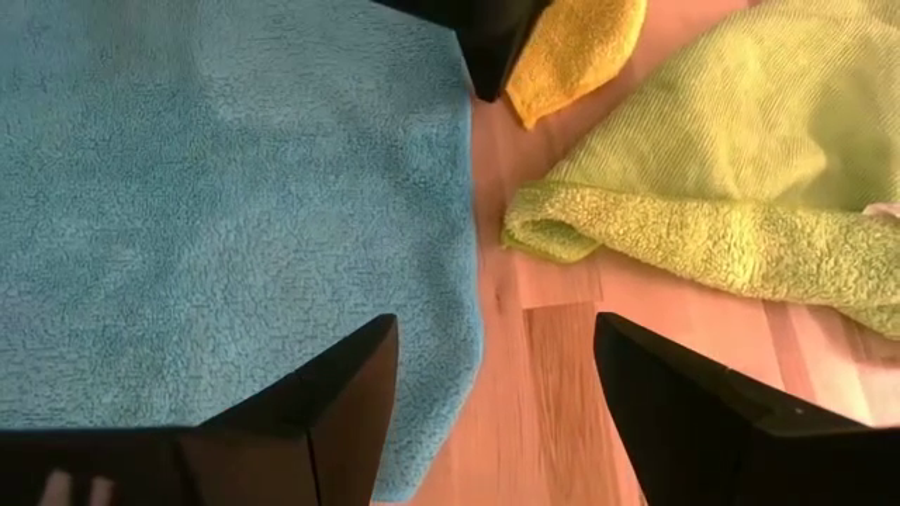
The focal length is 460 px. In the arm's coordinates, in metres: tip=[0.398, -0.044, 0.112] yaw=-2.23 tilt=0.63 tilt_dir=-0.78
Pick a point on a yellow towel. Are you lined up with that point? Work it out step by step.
Yellow towel: pixel (580, 48)
Going straight down, the gripper lands at: (460, 357)
Offset right in the picture ~ 0.068 m
Offset up in the picture ~ 0.174 m
Picture right, in the arm's axes = (cos(yaw), sin(yaw)) = (cos(-2.23), sin(-2.23)) = (-0.612, -0.790)
Picture up, in the arm's axes = (-sin(yaw), cos(yaw)) = (0.790, -0.612)
Move = offset right * picture right + offset up * picture up = 0.068 * (-0.612, -0.790) + 0.174 * (0.790, -0.612) = (0.096, -0.160) m
Target = tip + move = (0.398, -0.044) + (0.096, -0.160) = (0.494, -0.204) m
Distance to move = sqrt(0.096**2 + (-0.160)**2) = 0.187 m
Lined up (within 0.02 m)? 0.187 >= 0.02, so no
